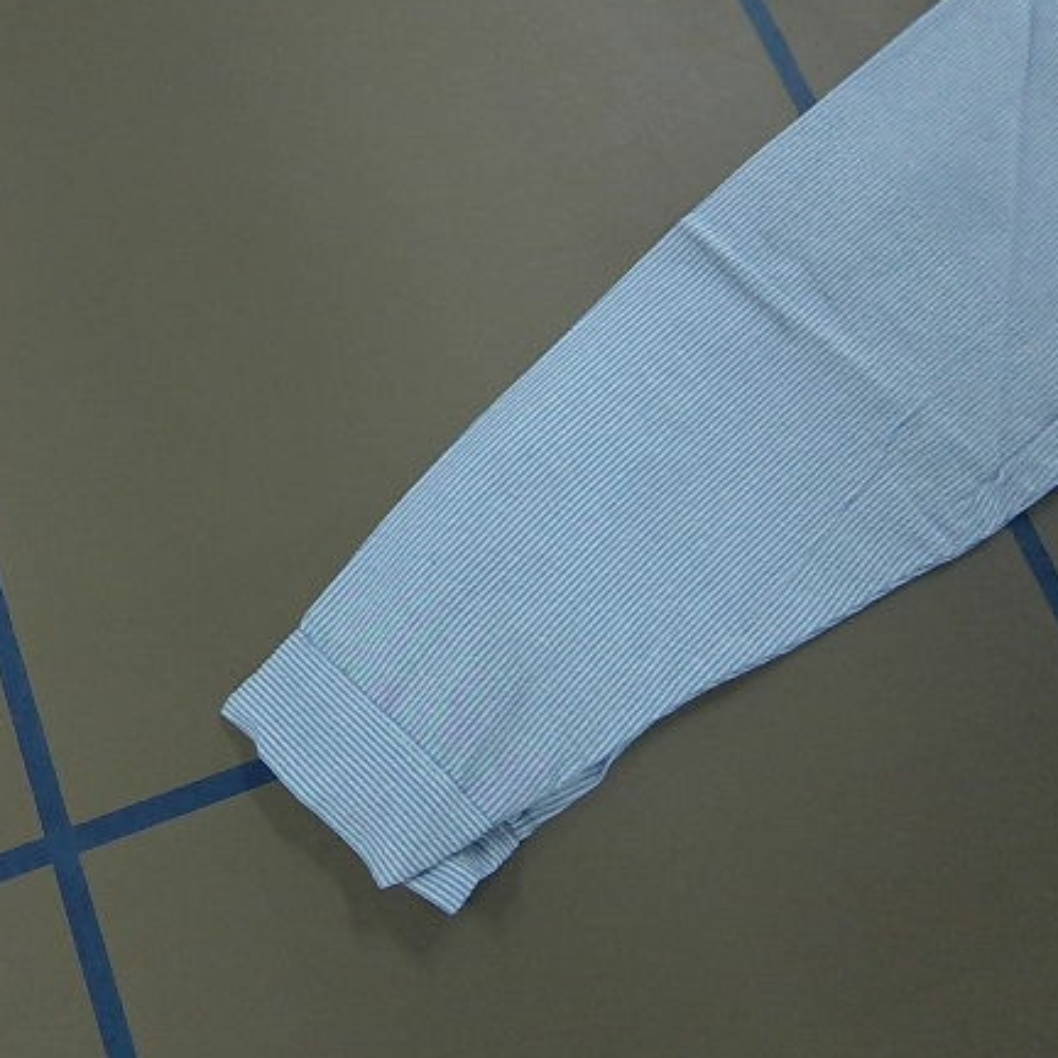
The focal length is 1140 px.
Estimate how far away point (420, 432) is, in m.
0.47
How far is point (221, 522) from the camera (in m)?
0.46
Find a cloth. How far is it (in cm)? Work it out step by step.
Position in the image: (887, 336)
Edges: (643, 260), (908, 581)
Apparent size = sqrt((908 - 643)**2 + (581 - 260)**2) = 416 px
True size ~ 17.1 cm
Depth = focal length * true size / apparent size = 1140 * 17.1 / 416 = 46.9 cm
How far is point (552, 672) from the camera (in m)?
0.44
